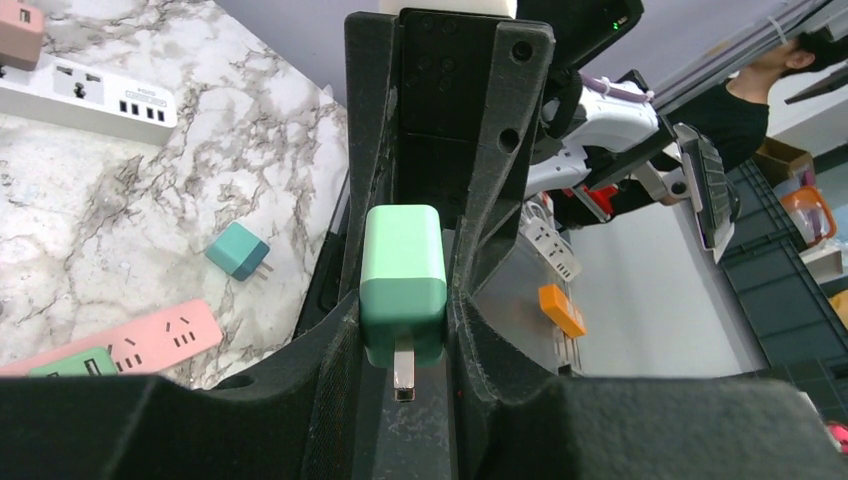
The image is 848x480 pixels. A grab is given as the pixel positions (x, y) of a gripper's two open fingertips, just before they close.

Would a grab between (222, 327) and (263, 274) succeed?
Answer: No

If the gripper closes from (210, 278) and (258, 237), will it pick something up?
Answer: Yes

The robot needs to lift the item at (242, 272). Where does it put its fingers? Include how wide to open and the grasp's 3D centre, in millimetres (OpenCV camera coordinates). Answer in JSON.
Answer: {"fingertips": [[206, 232], [260, 277]], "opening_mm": 67, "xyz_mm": [-195, 10, 434]}

